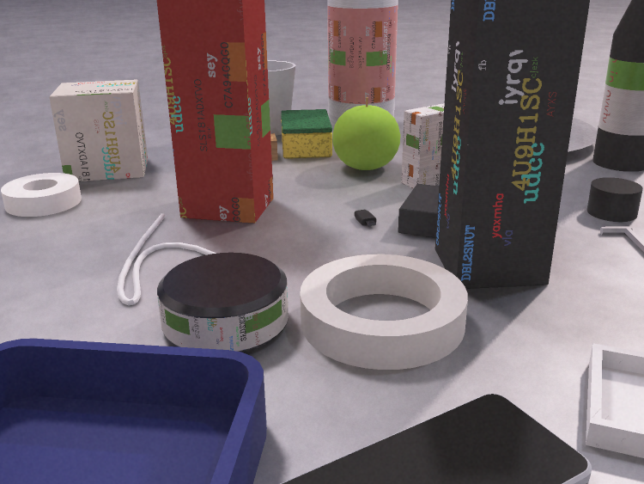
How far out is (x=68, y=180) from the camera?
67.0 cm

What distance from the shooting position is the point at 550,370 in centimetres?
40.6

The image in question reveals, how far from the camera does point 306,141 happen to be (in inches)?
30.54

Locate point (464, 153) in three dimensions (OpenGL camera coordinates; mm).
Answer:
(97, 60, -457)

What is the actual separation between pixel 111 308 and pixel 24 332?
5.8 centimetres

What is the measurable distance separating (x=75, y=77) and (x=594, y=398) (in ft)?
3.70

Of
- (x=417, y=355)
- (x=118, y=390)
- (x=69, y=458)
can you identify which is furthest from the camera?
(x=417, y=355)

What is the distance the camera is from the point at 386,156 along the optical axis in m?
0.72

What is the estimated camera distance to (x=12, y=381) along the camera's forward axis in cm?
37.5

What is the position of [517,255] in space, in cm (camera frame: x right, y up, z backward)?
(14.1, -1.0, -48.9)

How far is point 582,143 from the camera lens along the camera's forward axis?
0.78m

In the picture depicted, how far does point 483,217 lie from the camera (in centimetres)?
47.4

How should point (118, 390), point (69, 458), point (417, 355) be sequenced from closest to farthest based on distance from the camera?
point (69, 458) < point (118, 390) < point (417, 355)

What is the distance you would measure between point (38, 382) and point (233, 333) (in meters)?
0.11

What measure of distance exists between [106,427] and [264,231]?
268 mm

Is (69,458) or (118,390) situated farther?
(118,390)

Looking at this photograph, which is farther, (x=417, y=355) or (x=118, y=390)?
(x=417, y=355)

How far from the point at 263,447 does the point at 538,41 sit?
0.30 metres

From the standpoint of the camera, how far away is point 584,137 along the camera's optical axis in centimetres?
80.3

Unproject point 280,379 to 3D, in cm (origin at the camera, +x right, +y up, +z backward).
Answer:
(-2.5, -8.2, -40.1)

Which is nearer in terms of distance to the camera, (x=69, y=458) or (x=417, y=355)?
(x=69, y=458)

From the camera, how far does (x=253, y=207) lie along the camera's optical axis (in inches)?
23.86

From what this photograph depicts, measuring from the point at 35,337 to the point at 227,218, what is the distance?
0.22 metres
